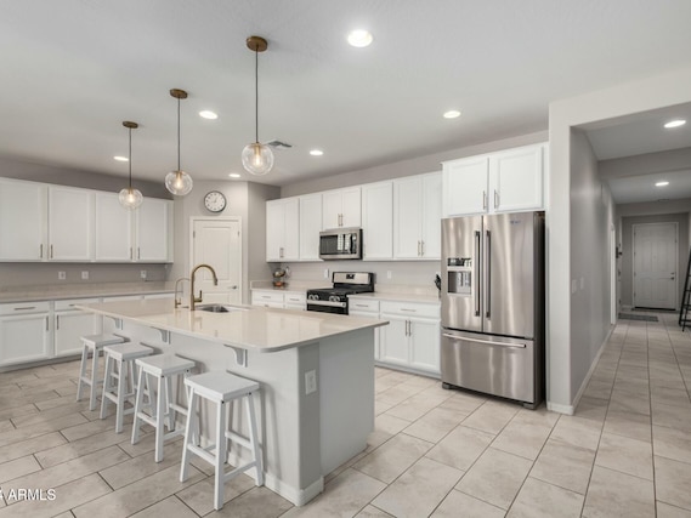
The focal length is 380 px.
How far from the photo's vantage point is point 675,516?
6.09 feet

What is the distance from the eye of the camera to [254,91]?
3021 mm

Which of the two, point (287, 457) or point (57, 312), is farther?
point (57, 312)

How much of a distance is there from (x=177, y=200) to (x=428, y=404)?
5019 mm

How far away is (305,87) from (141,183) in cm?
428

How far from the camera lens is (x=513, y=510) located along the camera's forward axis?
1.94 metres

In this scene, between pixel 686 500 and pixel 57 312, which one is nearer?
pixel 686 500

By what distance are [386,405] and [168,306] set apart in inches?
86.7

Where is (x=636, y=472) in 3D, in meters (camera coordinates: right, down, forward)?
(1.77, 1.30, 2.24)

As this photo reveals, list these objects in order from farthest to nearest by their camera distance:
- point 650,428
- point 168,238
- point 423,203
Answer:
point 168,238 > point 423,203 > point 650,428

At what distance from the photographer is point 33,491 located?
86.8 inches

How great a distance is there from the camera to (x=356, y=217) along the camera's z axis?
16.9 ft

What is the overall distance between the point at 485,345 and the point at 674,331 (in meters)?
5.68

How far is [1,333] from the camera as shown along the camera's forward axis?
449 centimetres

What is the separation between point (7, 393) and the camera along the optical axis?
3839 mm

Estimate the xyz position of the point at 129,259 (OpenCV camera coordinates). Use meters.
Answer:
(-3.18, 0.00, 5.71)

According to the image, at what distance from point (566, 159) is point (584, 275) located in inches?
52.7

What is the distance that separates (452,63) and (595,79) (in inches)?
45.6

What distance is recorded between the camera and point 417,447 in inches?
103

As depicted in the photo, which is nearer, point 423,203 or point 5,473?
point 5,473

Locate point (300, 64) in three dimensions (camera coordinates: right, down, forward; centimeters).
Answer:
(-30, -132, 259)

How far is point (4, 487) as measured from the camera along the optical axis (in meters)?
2.26

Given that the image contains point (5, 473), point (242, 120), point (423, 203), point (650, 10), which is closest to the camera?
point (650, 10)
